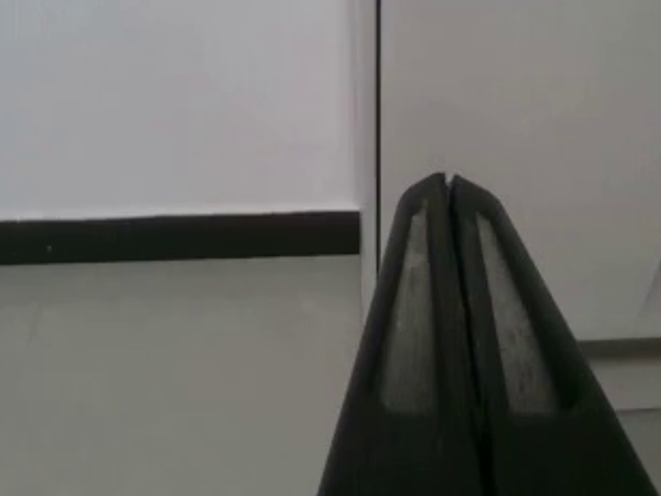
1. Find the real distance, not the image one, between point (33,219) and point (219,353). Round it. Write numbers in words.
Thirty-three centimetres.
2. How far is point (157,75) away from point (155,148)? Round it. Write numbers in words.
Eleven centimetres.
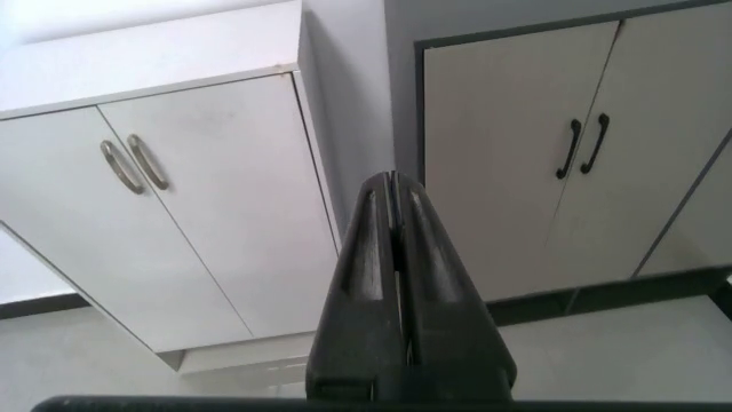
3. Find the real distance, not the image one, between point (299,377) and point (211,349). Round it. Write numbers in words.
Twenty-eight centimetres.
4. How far is point (604,96) away from point (609,333)? Round it. Write numbers in words.
Seventy-six centimetres.
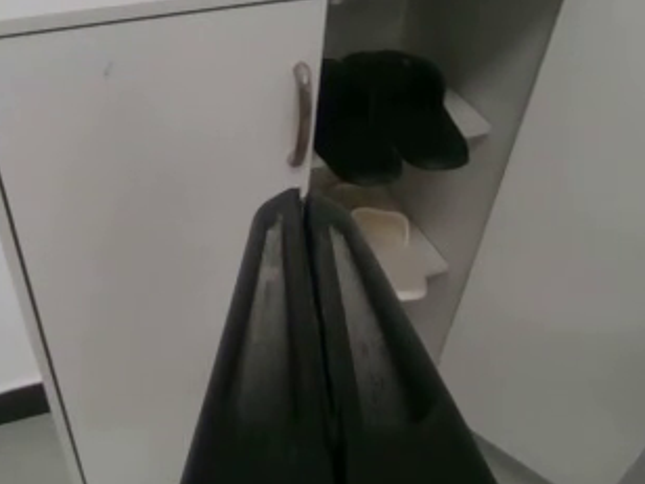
5. Find the real distance, not the image one, between point (572,227) and point (451,281). Round it. Write numbers in words.
Twenty-four centimetres.
6. How far is point (512,350) away from point (256,11)? Round it. Write numbers in words.
Sixty-one centimetres.
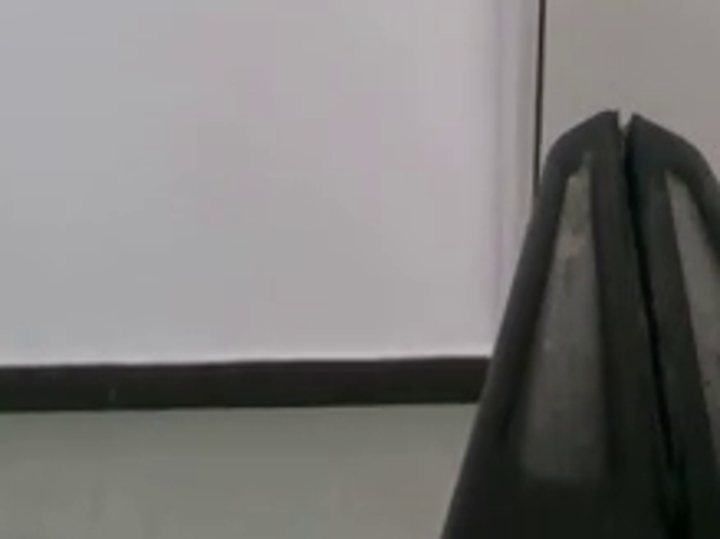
7. Find the real distance, not the image one, between point (281,205) and point (261,373). Round it. Write numbers in words.
Twenty-five centimetres.
8. How far is point (330,149) away from point (603,50)? Round it. Write numbers in words.
Fifty centimetres.
